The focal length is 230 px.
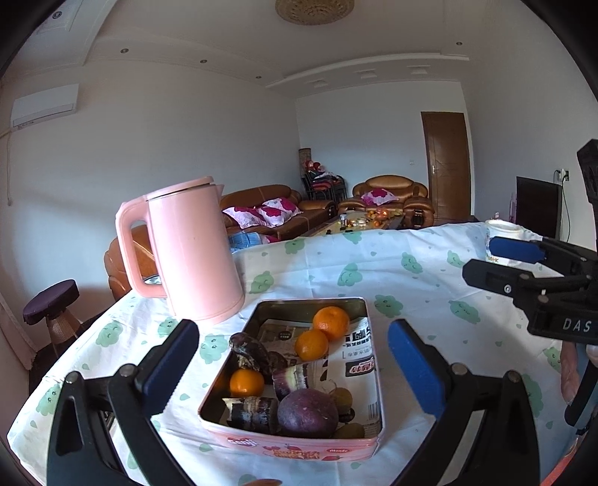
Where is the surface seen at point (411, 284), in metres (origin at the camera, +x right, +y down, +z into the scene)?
(0.216, 0.052, 0.376)

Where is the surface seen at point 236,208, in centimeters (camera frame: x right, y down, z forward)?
(-65.6, -54.3, 255.7)

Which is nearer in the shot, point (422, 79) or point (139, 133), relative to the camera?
point (139, 133)

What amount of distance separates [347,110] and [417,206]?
7.931 ft

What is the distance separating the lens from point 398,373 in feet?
0.681

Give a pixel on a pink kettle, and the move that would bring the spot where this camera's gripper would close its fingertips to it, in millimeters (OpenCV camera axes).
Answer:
[190, 251], offset (-150, -42, 183)

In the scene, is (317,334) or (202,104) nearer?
(317,334)

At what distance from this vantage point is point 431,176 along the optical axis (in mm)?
3487

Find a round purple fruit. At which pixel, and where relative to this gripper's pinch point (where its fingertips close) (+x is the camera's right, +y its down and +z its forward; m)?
(307, 413), offset (0.011, 0.082, 0.010)

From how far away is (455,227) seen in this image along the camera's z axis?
0.477m

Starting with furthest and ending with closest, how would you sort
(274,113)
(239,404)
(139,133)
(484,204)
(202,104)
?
1. (274,113)
2. (484,204)
3. (202,104)
4. (139,133)
5. (239,404)

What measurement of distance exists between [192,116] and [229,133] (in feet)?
2.247

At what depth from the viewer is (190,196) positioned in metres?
0.296

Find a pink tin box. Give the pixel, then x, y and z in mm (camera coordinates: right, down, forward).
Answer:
(299, 446), at (5, 138, 122)

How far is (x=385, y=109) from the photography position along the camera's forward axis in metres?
3.415

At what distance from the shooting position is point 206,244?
12.90 inches

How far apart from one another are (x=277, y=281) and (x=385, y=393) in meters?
0.307

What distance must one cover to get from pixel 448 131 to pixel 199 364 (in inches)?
185.26

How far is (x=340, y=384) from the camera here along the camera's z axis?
21.0cm

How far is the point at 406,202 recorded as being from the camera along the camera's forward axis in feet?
10.267
